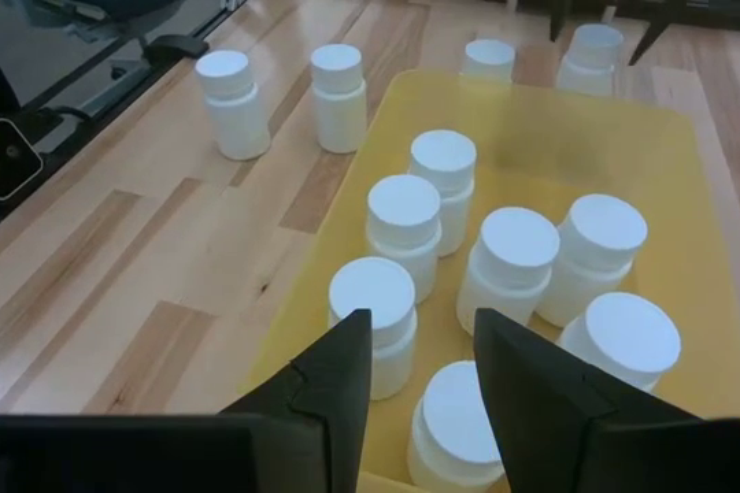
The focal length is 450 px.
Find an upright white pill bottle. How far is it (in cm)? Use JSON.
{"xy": [595, 48], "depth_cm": 32.2}
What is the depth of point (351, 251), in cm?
23.3
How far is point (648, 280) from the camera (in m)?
0.265
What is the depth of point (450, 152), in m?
0.238
